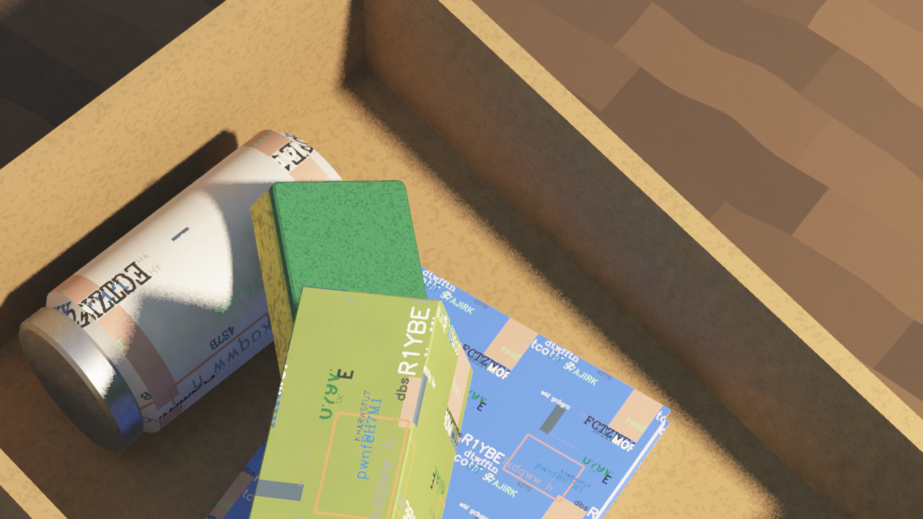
### distance camera the jar at (x=166, y=301)
Approximately 6ft

### Compute the depth of the point at (x=51, y=221) in camera coordinates.
Approximately 6ft

### How much distance separates the camera from the point at (x=27, y=274)?
Approximately 6ft

### What's the camera depth reading for the point at (x=34, y=481)?
Approximately 6ft

### How far does the point at (x=477, y=339) lie from the point of view of this shot?
Approximately 6ft

### How far away from the viewer does the point at (x=473, y=188) sit?
Approximately 6ft

### Please tell me the depth of the point at (x=693, y=468) as seen from the camera.
Approximately 6ft

